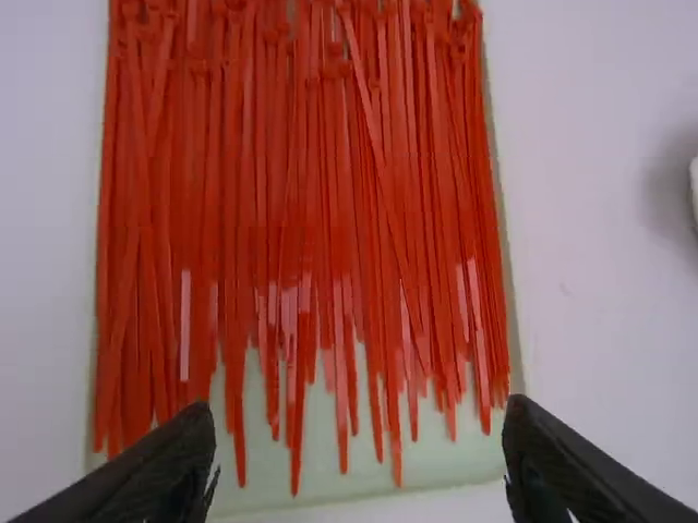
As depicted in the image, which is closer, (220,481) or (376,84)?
(220,481)

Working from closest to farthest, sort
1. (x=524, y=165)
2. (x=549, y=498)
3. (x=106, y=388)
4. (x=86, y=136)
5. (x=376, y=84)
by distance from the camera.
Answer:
(x=549, y=498)
(x=106, y=388)
(x=86, y=136)
(x=376, y=84)
(x=524, y=165)

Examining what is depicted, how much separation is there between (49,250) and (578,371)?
13.90 inches

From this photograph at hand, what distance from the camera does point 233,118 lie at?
27.4 cm

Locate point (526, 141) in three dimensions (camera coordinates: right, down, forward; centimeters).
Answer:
(13.0, -9.7, 32.9)

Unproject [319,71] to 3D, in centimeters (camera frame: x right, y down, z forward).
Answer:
(-2.8, -13.5, 29.5)

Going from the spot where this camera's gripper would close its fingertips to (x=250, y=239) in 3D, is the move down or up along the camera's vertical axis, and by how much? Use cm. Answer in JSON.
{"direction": "up", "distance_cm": 5.1}

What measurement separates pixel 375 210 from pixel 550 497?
0.223 meters

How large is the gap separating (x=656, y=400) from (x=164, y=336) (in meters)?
0.346

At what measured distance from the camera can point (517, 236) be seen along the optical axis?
0.313 m

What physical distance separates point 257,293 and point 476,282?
145 mm

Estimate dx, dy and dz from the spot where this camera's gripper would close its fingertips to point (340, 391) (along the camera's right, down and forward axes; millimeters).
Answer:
(-11, 44, 170)

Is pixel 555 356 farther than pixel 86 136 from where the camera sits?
Yes

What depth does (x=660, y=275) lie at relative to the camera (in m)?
0.334

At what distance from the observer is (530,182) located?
0.323 meters

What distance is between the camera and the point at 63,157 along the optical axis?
254 millimetres

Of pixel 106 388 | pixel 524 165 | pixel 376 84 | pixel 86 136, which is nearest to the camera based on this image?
pixel 106 388

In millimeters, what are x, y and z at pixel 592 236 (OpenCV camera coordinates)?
(181, -22, 327)

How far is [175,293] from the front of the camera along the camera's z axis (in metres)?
0.250

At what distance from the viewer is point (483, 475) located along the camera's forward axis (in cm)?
27.3

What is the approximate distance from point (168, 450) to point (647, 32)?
1.594 ft

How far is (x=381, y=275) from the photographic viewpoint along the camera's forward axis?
278 millimetres

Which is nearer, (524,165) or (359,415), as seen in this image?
(359,415)

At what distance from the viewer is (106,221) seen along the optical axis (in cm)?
24.5

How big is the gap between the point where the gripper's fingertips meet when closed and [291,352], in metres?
0.173

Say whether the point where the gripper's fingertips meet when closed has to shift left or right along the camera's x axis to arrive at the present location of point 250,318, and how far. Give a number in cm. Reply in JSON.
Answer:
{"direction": "left", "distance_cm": 6.6}

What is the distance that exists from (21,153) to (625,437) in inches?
17.28
